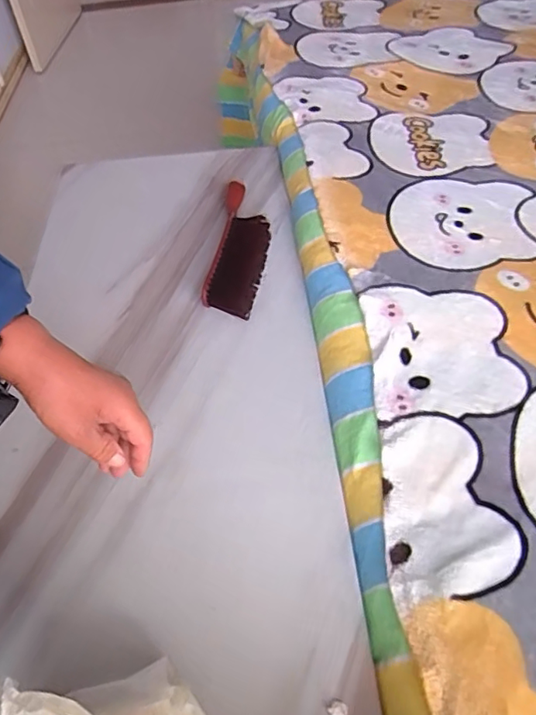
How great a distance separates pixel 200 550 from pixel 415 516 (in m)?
0.203

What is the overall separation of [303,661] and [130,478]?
230mm

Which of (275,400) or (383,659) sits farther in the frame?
(275,400)

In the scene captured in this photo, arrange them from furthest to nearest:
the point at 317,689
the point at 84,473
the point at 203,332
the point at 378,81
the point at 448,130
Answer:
the point at 378,81 → the point at 448,130 → the point at 203,332 → the point at 84,473 → the point at 317,689

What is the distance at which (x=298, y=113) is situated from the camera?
925 millimetres

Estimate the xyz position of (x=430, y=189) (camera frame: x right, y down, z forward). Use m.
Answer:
(0.240, -0.251, 0.806)

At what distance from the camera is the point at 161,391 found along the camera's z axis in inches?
25.63

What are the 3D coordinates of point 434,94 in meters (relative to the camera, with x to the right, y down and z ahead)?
(0.304, -0.479, 0.973)

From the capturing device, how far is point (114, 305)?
2.439 feet

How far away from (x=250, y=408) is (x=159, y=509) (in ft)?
0.488

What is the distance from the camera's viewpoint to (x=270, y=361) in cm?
66.2

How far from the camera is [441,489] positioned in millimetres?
529

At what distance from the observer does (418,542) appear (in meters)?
0.505

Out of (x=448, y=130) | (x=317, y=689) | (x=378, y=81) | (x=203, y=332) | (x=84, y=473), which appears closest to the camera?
(x=317, y=689)

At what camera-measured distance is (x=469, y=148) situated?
0.882 m

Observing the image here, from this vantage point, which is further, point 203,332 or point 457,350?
point 203,332

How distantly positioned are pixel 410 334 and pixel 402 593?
27.0cm

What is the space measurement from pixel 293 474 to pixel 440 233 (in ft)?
1.301

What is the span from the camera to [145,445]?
17.07 inches

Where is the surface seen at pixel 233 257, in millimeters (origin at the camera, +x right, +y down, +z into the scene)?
(-48, -138, 729)

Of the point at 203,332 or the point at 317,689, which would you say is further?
the point at 203,332

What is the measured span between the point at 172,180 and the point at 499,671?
0.776m

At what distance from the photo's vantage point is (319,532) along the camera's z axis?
1.795 ft
